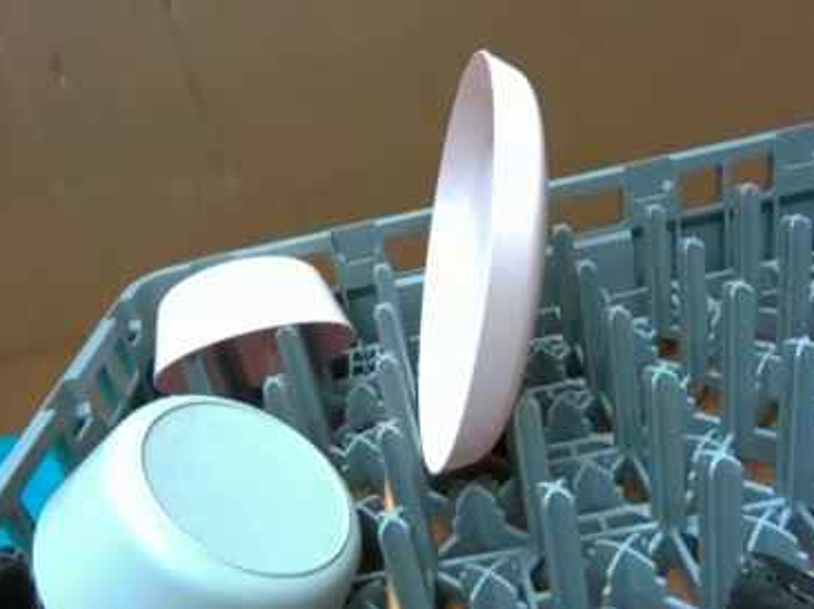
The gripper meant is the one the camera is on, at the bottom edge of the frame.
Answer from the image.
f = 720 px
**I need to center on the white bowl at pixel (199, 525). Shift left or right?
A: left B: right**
A

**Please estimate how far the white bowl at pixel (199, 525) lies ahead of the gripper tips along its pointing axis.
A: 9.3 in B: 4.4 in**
B

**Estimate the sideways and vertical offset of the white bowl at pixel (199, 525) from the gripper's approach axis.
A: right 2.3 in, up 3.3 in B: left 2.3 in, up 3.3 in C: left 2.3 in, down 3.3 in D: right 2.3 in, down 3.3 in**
C

